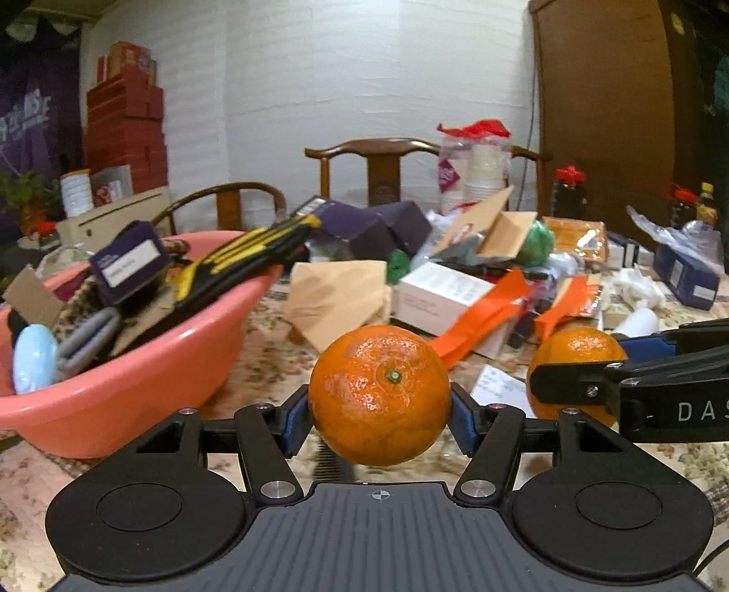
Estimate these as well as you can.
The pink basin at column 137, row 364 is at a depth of 5.2in.
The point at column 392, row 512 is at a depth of 2.1in.
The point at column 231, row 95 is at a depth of 46.9in.
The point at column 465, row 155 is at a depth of 20.8in.
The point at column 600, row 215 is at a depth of 40.1in.
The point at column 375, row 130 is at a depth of 49.4in.
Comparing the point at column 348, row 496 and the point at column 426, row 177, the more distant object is the point at column 426, row 177.
